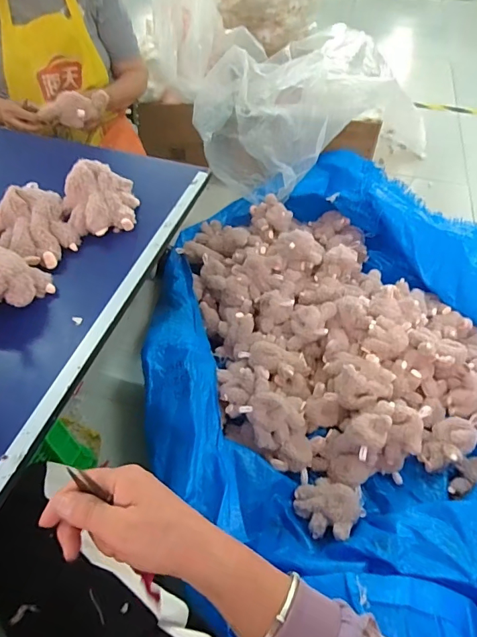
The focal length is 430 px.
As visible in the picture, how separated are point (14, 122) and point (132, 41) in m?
0.40

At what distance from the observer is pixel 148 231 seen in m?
0.64

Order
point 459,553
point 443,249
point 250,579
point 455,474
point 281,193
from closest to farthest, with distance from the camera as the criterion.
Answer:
point 250,579
point 459,553
point 455,474
point 443,249
point 281,193

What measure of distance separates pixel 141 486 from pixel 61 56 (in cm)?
97.1

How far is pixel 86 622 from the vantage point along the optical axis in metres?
0.46

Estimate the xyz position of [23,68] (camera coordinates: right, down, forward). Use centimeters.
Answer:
(-48.1, -56.1, 91.7)

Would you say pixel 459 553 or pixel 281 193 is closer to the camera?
pixel 459 553

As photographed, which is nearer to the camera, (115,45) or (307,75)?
(115,45)

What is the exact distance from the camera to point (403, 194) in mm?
1301

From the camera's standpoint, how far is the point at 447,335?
42.10 inches

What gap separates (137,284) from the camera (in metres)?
0.58

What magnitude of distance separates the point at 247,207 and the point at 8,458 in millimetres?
1102

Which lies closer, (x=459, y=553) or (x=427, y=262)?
(x=459, y=553)

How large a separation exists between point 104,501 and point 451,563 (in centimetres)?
62.8

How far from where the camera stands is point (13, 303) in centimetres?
51.6

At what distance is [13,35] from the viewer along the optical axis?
2.922ft

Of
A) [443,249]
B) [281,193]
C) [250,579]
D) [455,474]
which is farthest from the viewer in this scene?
[281,193]

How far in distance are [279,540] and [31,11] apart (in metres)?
1.23

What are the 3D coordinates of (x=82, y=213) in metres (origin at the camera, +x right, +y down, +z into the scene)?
(-0.226, -0.152, 0.607)

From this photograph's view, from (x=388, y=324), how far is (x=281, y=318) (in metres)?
0.25

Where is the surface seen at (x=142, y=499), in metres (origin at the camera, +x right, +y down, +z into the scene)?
(-0.074, 0.139, 0.335)

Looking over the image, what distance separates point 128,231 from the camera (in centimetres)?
64.1

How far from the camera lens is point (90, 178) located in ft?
2.00
